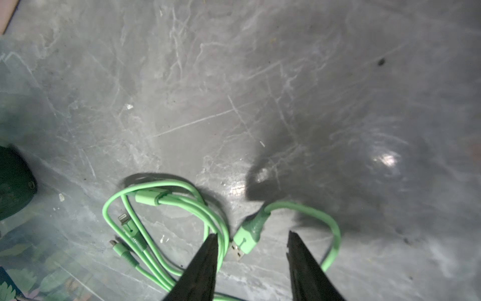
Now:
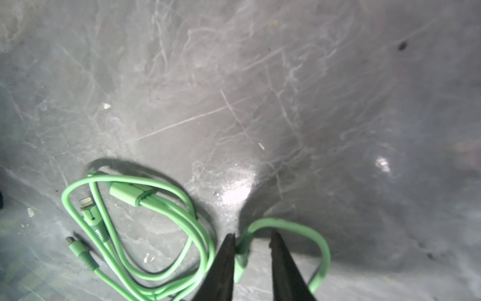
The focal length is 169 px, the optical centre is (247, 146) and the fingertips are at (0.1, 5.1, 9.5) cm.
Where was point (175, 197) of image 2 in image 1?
[187, 192]
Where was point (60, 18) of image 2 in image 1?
[91, 31]
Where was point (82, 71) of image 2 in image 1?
[109, 76]
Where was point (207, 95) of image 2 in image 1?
[216, 99]
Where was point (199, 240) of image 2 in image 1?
[212, 224]
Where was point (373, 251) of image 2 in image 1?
[358, 236]
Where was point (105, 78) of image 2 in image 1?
[128, 83]
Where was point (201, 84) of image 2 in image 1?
[211, 90]
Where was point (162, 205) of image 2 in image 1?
[177, 200]
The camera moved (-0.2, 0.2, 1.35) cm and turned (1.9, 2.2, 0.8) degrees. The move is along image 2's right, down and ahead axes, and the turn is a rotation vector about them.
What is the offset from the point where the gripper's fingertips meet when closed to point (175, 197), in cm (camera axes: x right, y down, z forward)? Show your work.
Same point in image 1: (187, 192)
Lens distortion: small
Without the rotation = (187, 192) rotated by (-1.9, -2.2, -0.8) degrees = (180, 200)
Disparity in x = 180 - 175 = 5 px, too small to triangulate
Depth ≈ 10.8 cm
Right of the camera ≈ -4.7 cm
Down from the camera ≈ 3.0 cm
From the fingertips = (right, down, depth) - fingertips = (-4.7, 3.0, 10.8) - (0.1, 5.1, 9.5) = (-4.8, -2.1, 1.3) cm
If I closed now, would that point be between the fingertips? no
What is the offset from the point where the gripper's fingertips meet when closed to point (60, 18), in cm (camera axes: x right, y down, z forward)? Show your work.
Same point in image 1: (91, 31)
Lens distortion: small
Without the rotation = (91, 31) rotated by (-1.9, -2.2, -0.8) degrees = (81, 37)
Disparity in x = 81 - 60 = 21 px
Pixels from centre = 81 - 247 = -166 px
Depth = (focal length × move right - pixels from centre × move ahead) / disparity = (169 × (-0.2) - (-166) × 1.35) / 21 = (-33.8 - (-224.1)) / 21 = 190.3 / 21 = 9.1 cm
Right of the camera ≈ -10.2 cm
Down from the camera ≈ -6.4 cm
From the fingertips = (right, down, depth) - fingertips = (-10.2, -6.4, 9.1) - (0.1, 5.1, 9.5) = (-10.3, -11.5, -0.4) cm
If I closed now, would that point be between the fingertips? no
